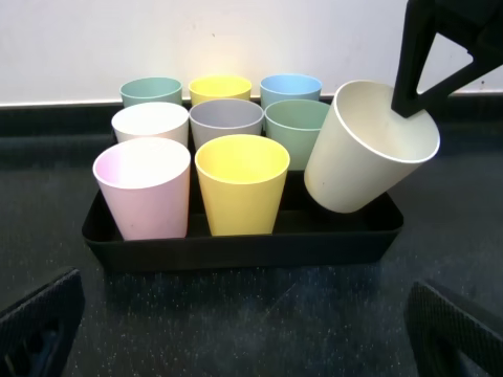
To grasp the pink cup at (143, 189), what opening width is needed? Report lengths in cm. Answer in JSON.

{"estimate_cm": 6.5}

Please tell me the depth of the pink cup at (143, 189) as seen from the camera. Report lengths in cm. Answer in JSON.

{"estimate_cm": 23.7}

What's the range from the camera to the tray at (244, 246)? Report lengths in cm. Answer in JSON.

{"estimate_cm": 26.8}

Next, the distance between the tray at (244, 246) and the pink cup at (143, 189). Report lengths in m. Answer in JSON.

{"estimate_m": 0.091}

